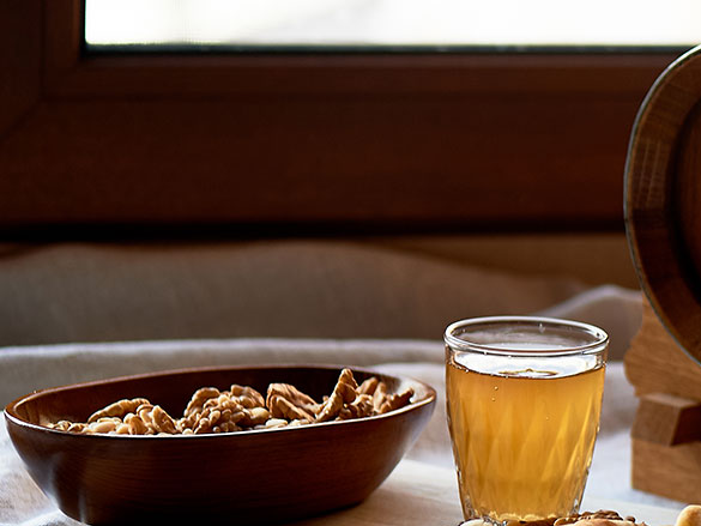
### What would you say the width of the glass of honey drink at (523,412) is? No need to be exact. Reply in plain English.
66 mm, roughly.

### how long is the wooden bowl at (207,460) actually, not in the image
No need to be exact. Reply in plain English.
I make the wooden bowl at (207,460) about 166 mm.

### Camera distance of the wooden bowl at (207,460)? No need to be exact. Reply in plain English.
Roughly 935 mm.

